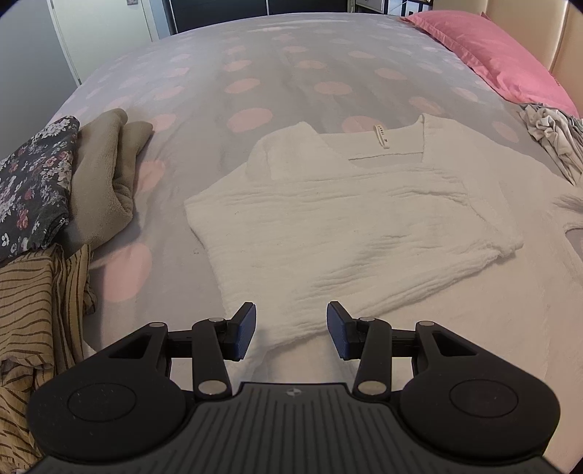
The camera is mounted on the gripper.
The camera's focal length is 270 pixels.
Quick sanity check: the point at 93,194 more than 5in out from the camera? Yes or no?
yes
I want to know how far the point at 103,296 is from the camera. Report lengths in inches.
9.4
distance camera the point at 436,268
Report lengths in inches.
9.6
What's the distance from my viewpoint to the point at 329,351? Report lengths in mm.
206
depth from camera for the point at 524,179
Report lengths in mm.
327
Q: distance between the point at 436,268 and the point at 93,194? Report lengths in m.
0.364
